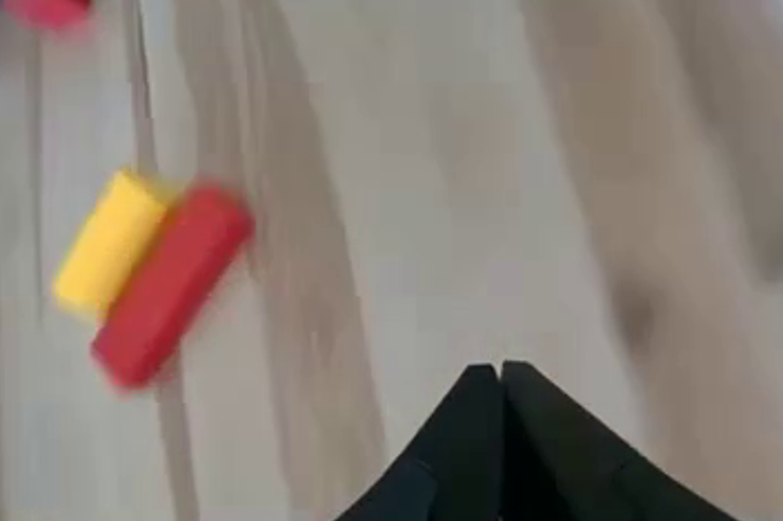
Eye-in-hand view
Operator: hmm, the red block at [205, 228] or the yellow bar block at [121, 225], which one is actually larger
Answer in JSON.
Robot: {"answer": "red block"}
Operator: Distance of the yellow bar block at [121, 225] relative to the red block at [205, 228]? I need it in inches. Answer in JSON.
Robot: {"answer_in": 1.6}
